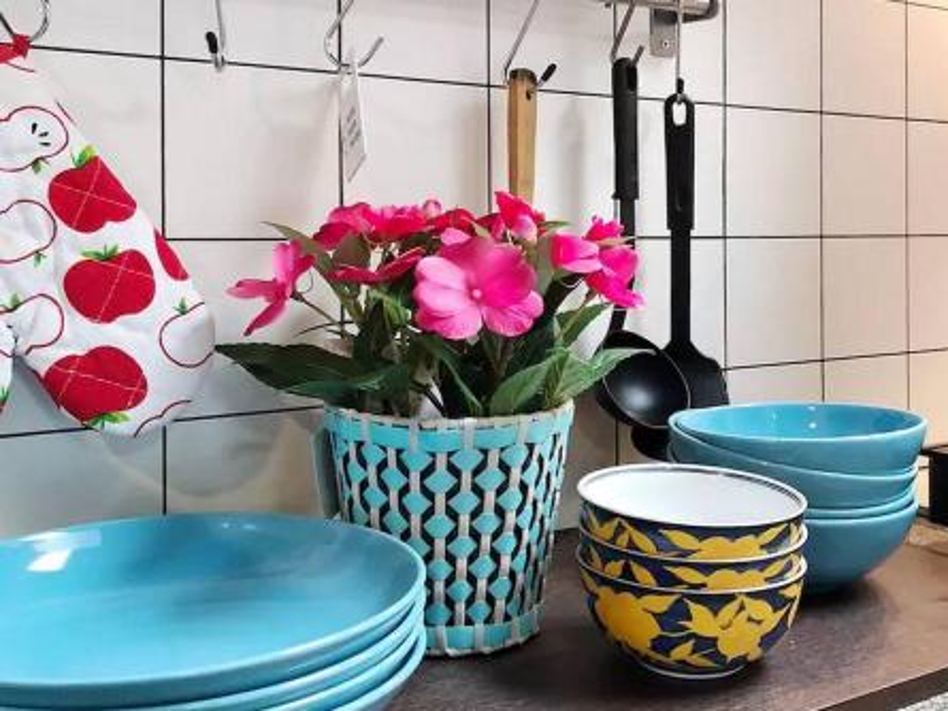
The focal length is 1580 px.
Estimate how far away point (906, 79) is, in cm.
133.4
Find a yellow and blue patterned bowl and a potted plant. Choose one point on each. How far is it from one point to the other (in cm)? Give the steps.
Yellow and blue patterned bowl: at (693, 622), depth ≈ 84.3 cm
Potted plant: at (450, 386), depth ≈ 89.5 cm
Gap across the image ≈ 18.2 cm
Depth gap = 89.5 - 84.3 = 5.2 cm
Straight-line distance = √(gap across the image² + depth gap²) = √(18.2² + 5.2²) = 18.9 cm
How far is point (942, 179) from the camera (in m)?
1.370
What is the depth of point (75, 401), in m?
0.923
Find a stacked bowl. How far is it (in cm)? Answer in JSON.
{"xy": [821, 469], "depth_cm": 96.5}
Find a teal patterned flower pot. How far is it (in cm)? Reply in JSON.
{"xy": [461, 511], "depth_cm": 87.8}
